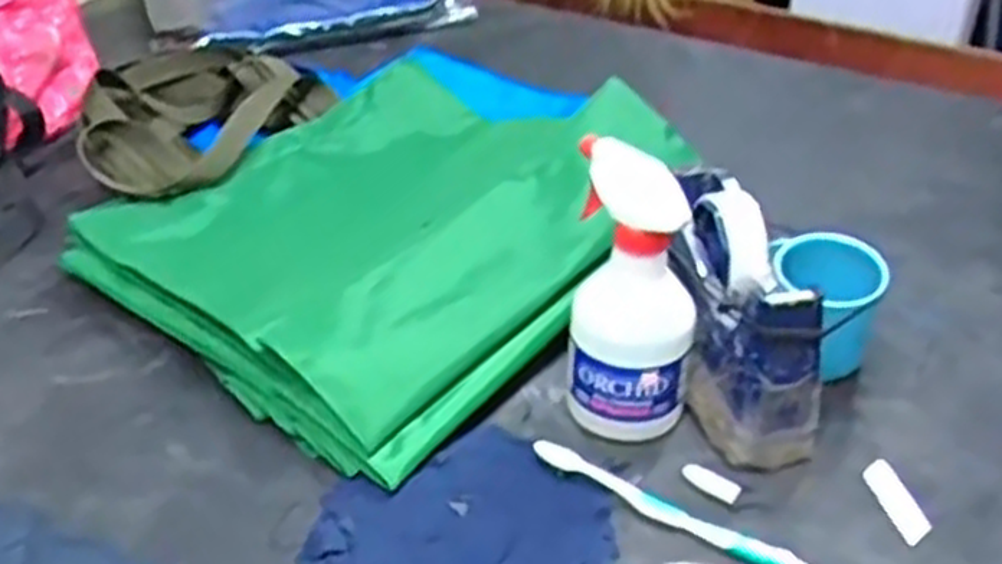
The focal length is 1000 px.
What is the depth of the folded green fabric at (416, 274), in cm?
79.5
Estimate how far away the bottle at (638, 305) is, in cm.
62.9
